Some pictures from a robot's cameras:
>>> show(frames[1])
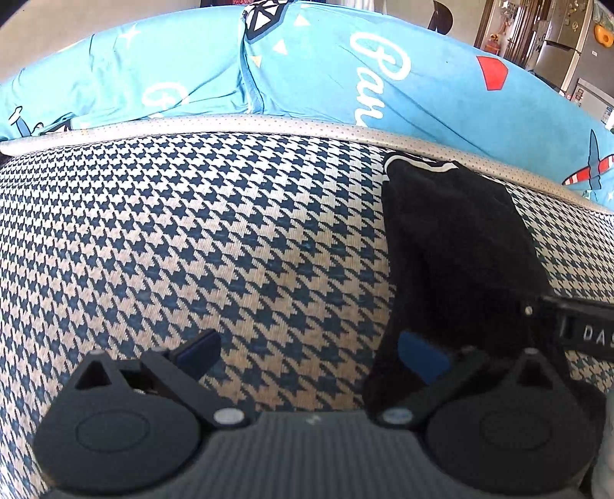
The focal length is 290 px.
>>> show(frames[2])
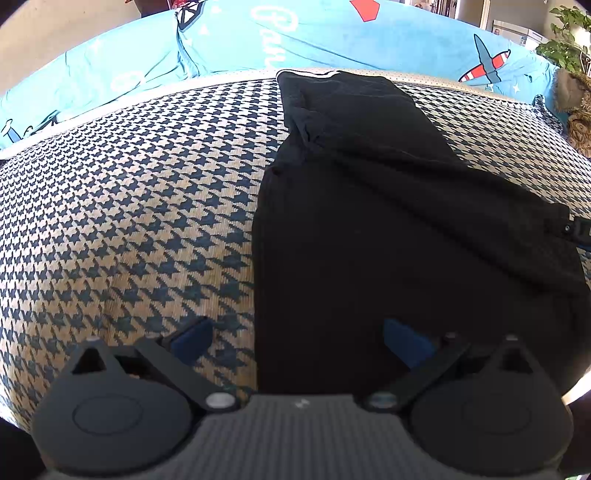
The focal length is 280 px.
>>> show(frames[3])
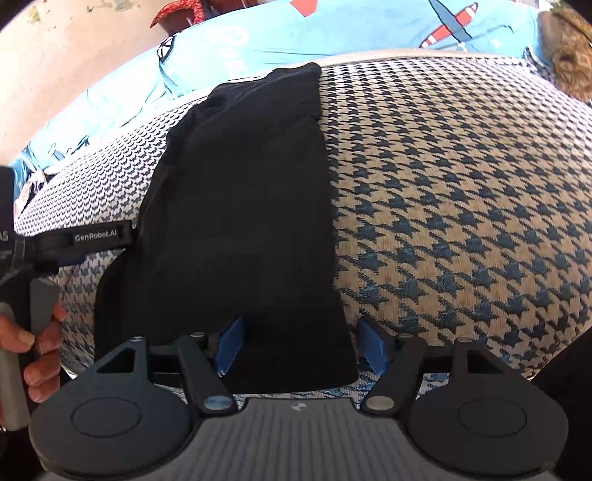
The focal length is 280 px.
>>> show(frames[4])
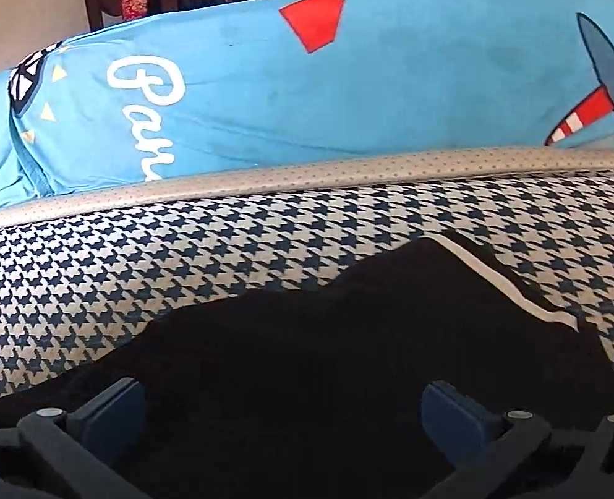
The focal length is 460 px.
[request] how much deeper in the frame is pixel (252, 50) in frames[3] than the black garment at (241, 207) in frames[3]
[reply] 23.4 cm behind.
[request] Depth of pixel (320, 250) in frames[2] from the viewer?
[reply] Approximately 16.8 cm.
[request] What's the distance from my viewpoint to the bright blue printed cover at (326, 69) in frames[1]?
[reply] About 29.8 cm from the camera.
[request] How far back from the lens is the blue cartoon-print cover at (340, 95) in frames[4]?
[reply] Roughly 40.6 cm.
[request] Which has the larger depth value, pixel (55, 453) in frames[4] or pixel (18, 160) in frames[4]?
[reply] Pixel (18, 160) in frames[4] is the farther one.
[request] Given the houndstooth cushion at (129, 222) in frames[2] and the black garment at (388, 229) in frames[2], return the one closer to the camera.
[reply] The nearer one is the black garment.
